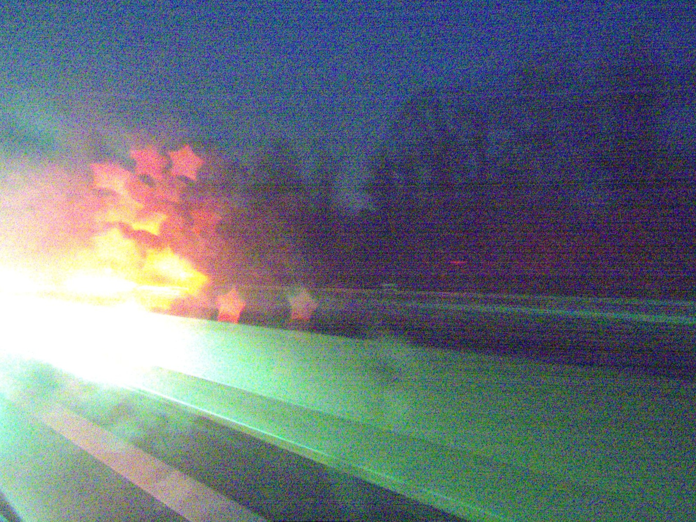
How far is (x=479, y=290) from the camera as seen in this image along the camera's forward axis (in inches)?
1461

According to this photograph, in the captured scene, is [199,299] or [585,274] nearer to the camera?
[199,299]

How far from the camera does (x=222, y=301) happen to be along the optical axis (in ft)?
94.6

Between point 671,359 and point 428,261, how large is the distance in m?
40.3

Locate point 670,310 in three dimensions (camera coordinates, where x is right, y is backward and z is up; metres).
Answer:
(18.70, -26.70, -2.82)

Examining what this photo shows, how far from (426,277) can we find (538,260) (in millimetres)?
9464

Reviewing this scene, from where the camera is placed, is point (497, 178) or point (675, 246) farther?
point (497, 178)

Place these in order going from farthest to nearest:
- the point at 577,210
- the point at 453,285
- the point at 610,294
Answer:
the point at 577,210
the point at 453,285
the point at 610,294

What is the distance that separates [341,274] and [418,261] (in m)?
8.25

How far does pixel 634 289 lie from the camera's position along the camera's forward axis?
31.7 m

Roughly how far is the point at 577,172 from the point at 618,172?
20507 mm

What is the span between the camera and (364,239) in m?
45.1

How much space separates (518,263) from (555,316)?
926 centimetres

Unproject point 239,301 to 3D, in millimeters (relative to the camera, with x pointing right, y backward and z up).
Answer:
(-7577, -29734, -2712)

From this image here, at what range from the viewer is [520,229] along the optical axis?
4086 cm

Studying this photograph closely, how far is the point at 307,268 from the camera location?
49.4 meters

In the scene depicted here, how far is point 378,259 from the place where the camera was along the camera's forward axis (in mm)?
46066

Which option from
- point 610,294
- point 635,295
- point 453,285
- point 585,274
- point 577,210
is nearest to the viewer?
point 635,295

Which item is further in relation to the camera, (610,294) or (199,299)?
(610,294)

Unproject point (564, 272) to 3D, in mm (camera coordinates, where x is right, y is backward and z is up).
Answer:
(17093, -35715, -916)

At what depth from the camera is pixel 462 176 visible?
66.0m

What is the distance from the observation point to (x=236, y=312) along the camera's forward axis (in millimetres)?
18552

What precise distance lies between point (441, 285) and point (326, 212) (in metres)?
32.1
